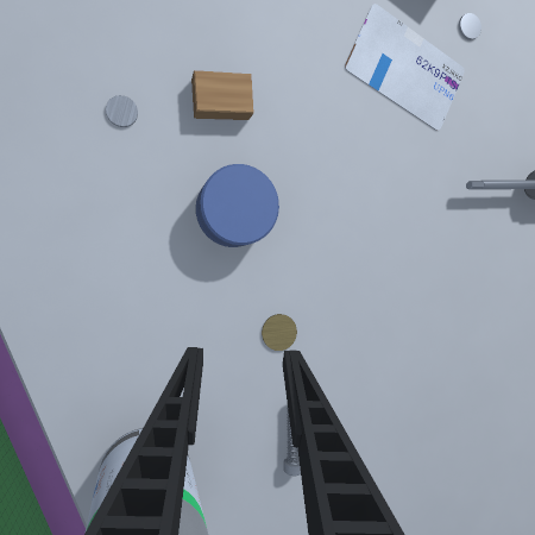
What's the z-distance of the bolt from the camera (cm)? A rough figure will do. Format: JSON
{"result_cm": 25}
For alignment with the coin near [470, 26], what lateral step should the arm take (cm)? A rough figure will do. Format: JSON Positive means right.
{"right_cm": 17}
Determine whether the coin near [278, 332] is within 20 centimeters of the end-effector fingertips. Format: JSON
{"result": true}
